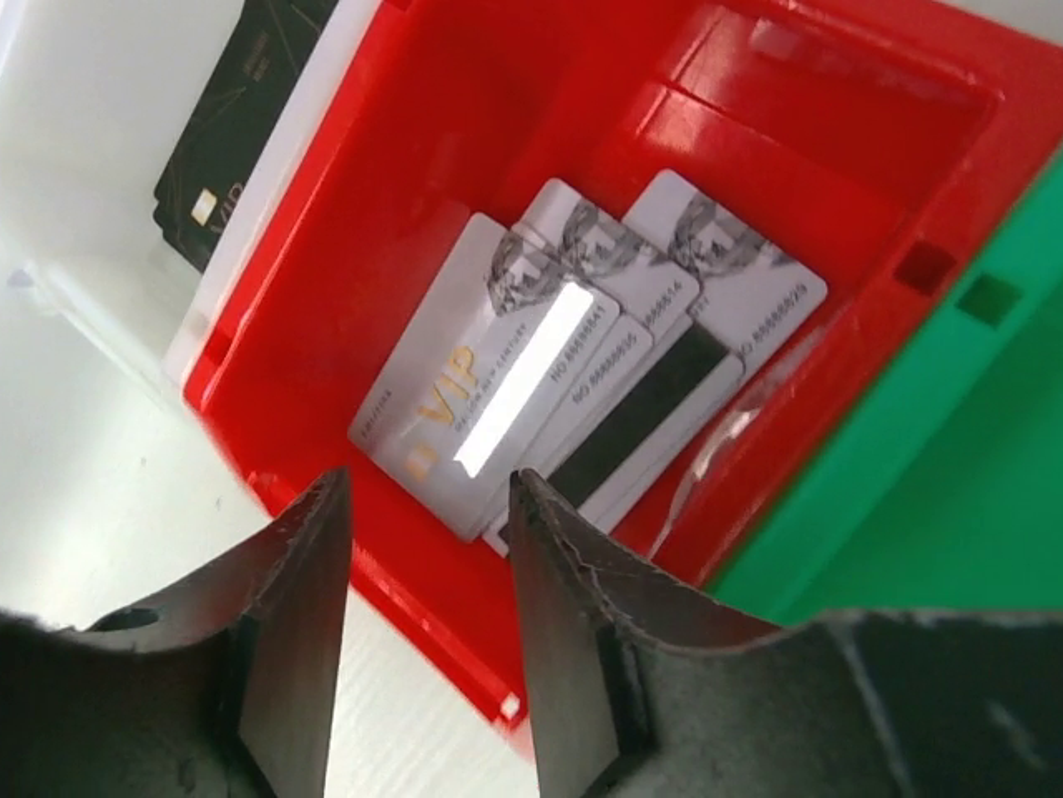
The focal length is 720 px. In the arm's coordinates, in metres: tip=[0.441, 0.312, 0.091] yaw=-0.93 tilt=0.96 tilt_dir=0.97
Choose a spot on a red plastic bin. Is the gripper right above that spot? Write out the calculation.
Red plastic bin: pixel (857, 117)
Where the gripper would land: (533, 458)
Gap right in the image ≈ 0.082 m
Gap up in the image ≈ 0.076 m
Image right, in the arm's axes = (cos(yaw), sin(yaw)) = (cos(-0.93), sin(-0.93)) = (0.598, -0.802)
Image up, in the arm's axes = (-sin(yaw), cos(yaw)) = (0.802, 0.598)
Move = gap right * image right + gap up * image up = 0.082 * (0.598, -0.802) + 0.076 * (0.802, 0.598) = (0.110, -0.020) m
Goal = tip + move = (0.441, 0.312) + (0.110, -0.020) = (0.551, 0.292) m
Length of the move = sqrt(0.110^2 + (-0.020)^2) = 0.112 m
Lined up (within 0.02 m)? 0.112 >= 0.02, so no
